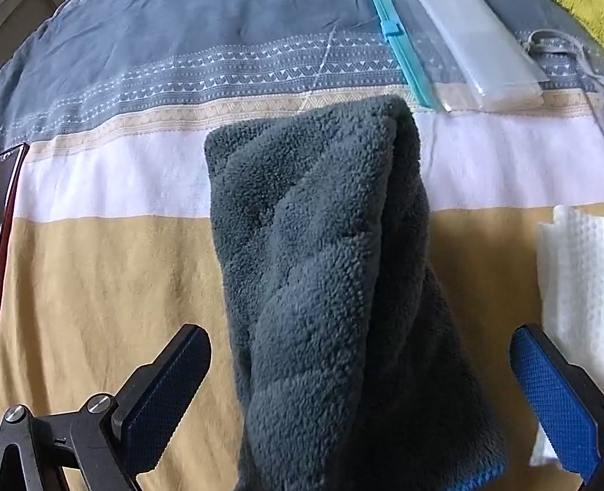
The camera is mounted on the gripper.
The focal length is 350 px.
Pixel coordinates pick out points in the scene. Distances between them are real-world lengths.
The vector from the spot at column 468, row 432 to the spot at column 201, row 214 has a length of 14 cm.
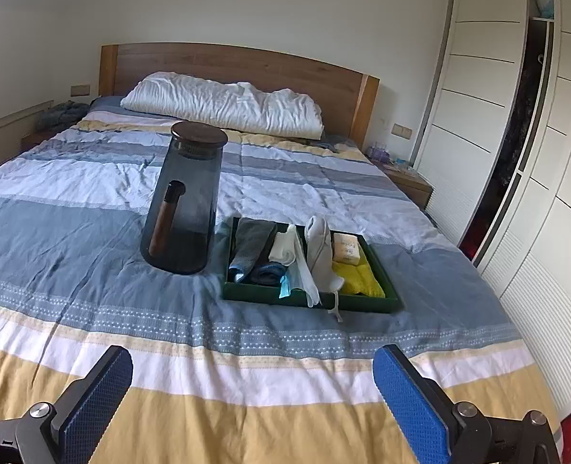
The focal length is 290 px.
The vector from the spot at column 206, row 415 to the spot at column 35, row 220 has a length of 58 cm.
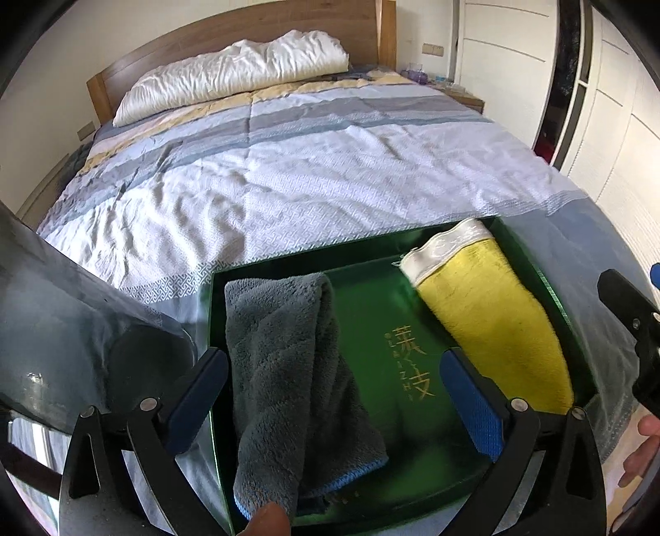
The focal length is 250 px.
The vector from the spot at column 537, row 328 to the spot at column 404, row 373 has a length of 11 cm.
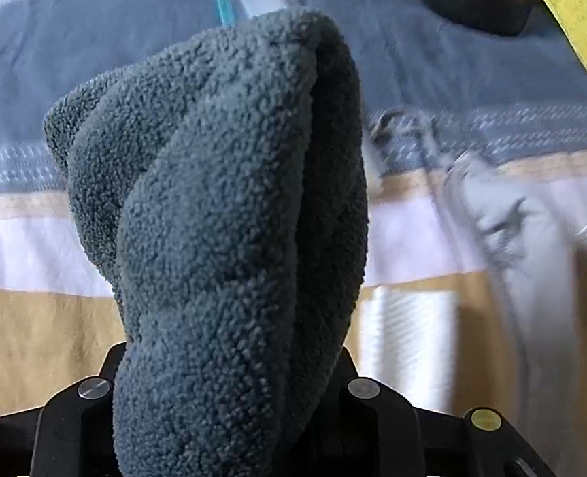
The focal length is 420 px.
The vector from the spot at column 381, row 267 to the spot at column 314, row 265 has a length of 17 cm.
